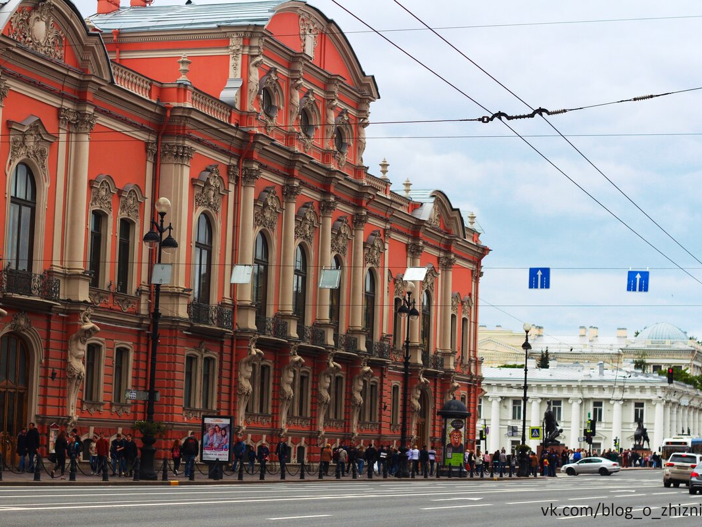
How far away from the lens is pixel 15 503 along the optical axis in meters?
22.3

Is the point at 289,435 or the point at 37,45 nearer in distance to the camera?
the point at 37,45

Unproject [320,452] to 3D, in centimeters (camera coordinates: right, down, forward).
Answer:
(-131, 809, 5736)

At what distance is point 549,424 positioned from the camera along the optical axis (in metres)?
77.6

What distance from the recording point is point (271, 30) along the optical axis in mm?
52884

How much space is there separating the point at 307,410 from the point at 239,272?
9.82m

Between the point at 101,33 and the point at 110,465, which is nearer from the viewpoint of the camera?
the point at 110,465

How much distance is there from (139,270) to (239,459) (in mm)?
7389

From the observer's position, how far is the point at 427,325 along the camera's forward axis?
71207mm

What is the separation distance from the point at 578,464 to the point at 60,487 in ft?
173

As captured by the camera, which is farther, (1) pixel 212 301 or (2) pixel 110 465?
(1) pixel 212 301

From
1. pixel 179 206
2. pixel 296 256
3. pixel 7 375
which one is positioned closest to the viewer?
pixel 7 375

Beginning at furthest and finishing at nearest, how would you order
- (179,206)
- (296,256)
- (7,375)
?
(296,256), (179,206), (7,375)

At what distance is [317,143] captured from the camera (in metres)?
58.0

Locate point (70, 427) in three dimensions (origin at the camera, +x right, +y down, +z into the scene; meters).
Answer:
(-8.65, 5.04, 41.39)

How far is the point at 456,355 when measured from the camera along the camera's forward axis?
74998mm

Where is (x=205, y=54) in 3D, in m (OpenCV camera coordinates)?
(-5.65, -8.09, 52.13)

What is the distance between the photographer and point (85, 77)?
41.9 meters

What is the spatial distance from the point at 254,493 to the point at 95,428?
1409 cm

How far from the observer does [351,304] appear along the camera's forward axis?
2408 inches

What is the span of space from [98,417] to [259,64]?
51.3 feet

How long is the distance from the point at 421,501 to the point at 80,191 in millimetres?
17616

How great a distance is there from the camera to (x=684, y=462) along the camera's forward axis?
5438 cm
